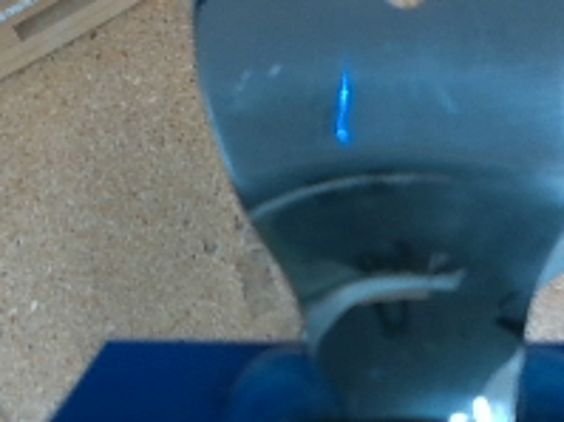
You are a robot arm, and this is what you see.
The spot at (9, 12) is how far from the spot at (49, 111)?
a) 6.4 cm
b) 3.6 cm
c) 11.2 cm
a
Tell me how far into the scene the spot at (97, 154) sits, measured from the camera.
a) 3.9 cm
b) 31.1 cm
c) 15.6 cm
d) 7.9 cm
b
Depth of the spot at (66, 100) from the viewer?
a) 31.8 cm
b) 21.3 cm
a
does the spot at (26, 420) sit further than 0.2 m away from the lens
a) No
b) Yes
b
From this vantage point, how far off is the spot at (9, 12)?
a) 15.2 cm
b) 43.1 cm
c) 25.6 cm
c
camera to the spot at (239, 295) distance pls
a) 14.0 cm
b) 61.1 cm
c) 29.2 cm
c
